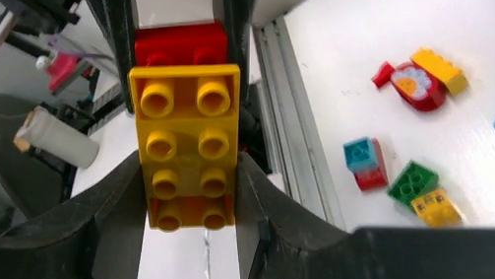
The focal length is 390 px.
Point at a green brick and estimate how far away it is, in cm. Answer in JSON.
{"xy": [417, 180], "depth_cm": 41.5}
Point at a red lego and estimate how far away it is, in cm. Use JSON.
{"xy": [196, 43], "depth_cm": 13.2}
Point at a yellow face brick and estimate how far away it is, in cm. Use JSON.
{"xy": [432, 206], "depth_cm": 37.6}
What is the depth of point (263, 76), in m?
0.725
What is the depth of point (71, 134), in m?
0.965
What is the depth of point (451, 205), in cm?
36.8
